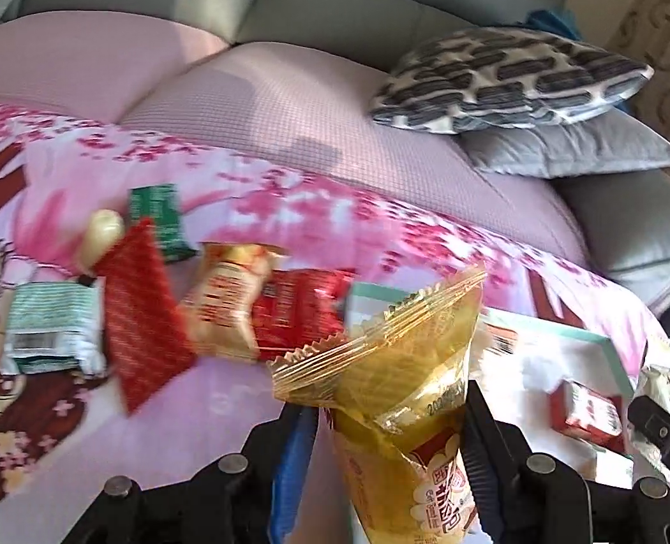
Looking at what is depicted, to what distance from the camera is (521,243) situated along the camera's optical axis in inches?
18.48

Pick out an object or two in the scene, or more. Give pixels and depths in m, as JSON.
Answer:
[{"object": "dark green packet", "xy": [161, 222], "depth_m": 0.274}, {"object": "orange packet", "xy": [231, 299], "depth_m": 0.224}, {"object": "crumpled red packet", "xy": [301, 308], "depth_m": 0.238}, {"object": "pale oval sweet", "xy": [100, 238], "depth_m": 0.242}, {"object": "teal-rimmed white tray", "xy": [607, 347], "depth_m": 0.334}, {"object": "yellow snack packet", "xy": [409, 426], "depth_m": 0.099}]

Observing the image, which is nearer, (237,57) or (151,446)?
(151,446)

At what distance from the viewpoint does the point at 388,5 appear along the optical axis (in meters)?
0.793

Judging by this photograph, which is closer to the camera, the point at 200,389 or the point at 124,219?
the point at 200,389

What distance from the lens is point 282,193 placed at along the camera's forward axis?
37.5cm

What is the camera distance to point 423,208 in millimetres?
457

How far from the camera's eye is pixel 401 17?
2.608 ft

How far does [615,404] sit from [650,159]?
1.587 feet

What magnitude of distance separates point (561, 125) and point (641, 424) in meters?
0.535

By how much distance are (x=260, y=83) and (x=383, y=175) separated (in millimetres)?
247

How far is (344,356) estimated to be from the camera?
0.104 metres

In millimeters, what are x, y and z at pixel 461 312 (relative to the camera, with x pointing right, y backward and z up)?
(37, -111, -12)

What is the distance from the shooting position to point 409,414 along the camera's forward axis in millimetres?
100

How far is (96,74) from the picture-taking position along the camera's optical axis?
488 millimetres

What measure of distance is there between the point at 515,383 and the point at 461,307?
175mm

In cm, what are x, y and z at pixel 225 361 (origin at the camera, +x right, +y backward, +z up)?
(-7.0, -23.7, -5.5)

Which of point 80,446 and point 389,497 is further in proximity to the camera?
point 80,446
